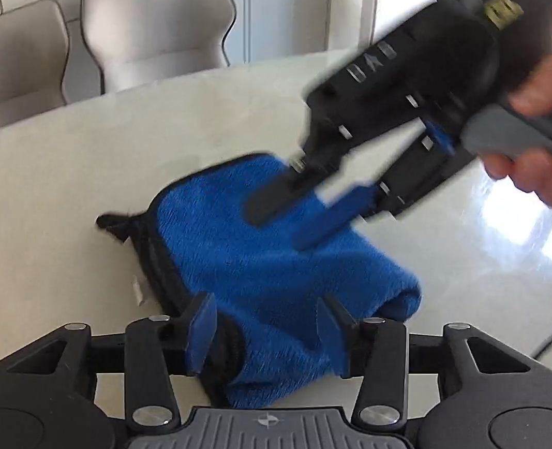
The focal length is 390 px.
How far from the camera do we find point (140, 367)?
3.01 inches

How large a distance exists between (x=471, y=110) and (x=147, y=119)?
378mm

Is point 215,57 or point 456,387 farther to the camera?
point 215,57

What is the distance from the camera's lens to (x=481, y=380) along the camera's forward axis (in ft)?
0.22

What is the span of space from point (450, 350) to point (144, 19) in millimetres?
1118

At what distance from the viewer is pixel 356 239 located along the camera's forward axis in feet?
0.90

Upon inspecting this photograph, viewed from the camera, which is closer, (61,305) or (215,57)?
(61,305)

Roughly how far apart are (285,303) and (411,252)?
11.6 centimetres

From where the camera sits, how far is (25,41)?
759 millimetres

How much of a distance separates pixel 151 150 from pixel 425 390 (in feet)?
1.10

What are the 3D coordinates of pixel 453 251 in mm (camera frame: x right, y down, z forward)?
(143, 23, 289)

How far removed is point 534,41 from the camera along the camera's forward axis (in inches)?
5.73

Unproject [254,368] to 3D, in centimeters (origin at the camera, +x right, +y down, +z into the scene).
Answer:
(-1.1, 7.5, 19.3)

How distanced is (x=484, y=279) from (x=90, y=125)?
45.8cm

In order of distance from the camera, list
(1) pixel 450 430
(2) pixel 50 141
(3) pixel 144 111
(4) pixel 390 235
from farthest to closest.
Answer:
1. (3) pixel 144 111
2. (2) pixel 50 141
3. (4) pixel 390 235
4. (1) pixel 450 430

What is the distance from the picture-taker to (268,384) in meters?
0.19

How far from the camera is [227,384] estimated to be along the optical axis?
7.42 inches

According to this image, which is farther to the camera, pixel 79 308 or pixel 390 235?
pixel 390 235

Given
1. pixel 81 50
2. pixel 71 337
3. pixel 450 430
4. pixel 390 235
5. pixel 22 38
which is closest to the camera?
pixel 450 430

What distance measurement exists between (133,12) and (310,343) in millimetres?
1033

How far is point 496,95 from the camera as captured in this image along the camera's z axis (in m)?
0.16

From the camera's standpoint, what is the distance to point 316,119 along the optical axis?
6.59 inches

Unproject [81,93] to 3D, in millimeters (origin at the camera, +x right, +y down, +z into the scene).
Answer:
(-596, -397, 1039)
